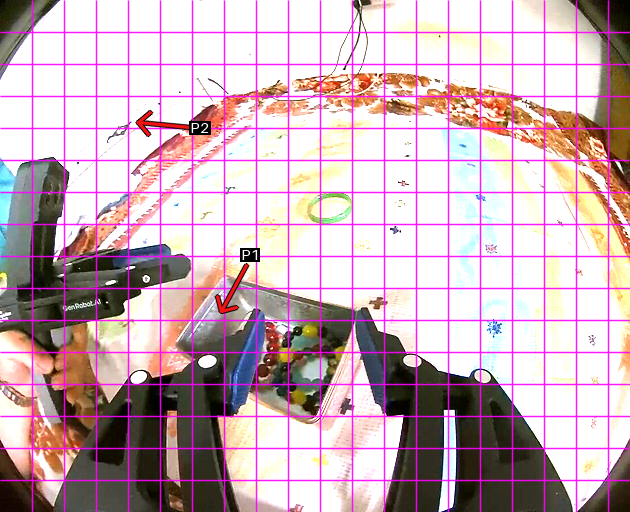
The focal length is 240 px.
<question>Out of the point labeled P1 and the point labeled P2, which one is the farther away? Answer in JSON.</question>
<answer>{"answer": "point labeled P2"}</answer>
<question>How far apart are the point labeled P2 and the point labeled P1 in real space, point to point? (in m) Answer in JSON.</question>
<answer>{"answer_m": 1.095}</answer>
